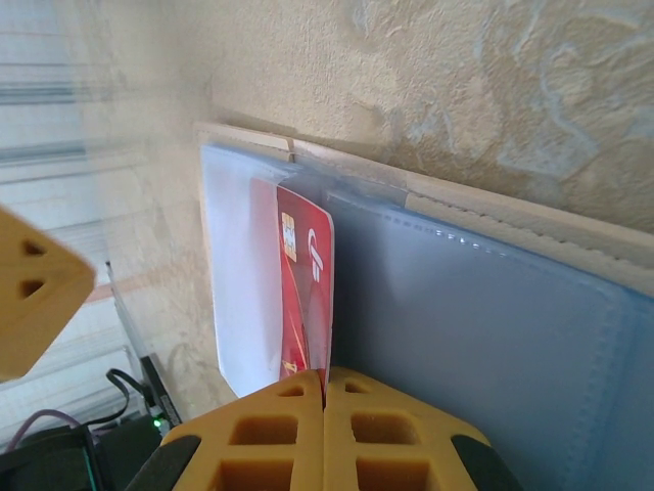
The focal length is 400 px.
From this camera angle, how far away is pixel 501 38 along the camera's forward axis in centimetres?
5.7

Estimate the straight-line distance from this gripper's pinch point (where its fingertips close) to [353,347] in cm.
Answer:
1.1

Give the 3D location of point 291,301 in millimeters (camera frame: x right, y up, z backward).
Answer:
(-9, -15, -106)

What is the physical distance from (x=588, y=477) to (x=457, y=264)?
0.036 m

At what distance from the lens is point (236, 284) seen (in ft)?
0.490

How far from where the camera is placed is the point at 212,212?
151mm

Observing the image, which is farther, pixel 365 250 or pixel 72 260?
pixel 72 260

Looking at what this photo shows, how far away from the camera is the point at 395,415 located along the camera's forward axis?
7.2 cm

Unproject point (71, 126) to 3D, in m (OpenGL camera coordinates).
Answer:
(-0.323, 0.149, -0.508)

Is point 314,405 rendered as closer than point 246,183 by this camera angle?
Yes

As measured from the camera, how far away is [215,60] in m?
0.134

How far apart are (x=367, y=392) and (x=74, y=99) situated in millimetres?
570

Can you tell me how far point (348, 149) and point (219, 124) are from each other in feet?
0.235

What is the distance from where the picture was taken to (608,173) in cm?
5.0

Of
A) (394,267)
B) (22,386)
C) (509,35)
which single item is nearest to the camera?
(509,35)

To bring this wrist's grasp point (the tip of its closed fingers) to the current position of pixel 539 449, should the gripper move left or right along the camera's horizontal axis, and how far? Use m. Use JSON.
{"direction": "right", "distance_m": 0.033}

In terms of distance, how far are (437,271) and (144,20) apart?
0.616 ft

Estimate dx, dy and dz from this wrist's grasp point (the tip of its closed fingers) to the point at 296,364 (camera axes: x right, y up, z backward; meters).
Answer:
(-0.008, 0.001, -0.016)

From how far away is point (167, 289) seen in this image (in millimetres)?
290

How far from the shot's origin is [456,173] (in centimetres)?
6.9

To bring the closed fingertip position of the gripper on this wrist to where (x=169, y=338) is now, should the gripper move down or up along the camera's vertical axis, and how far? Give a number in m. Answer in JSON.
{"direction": "down", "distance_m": 0.044}

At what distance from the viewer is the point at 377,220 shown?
0.270 ft

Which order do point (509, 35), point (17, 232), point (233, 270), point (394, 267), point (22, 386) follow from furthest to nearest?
point (22, 386) → point (233, 270) → point (17, 232) → point (394, 267) → point (509, 35)

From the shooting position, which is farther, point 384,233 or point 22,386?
point 22,386

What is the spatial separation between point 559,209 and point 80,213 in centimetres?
62.3

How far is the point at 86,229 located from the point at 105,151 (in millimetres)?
255

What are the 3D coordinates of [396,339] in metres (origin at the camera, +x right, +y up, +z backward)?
(0.015, -0.020, -0.084)
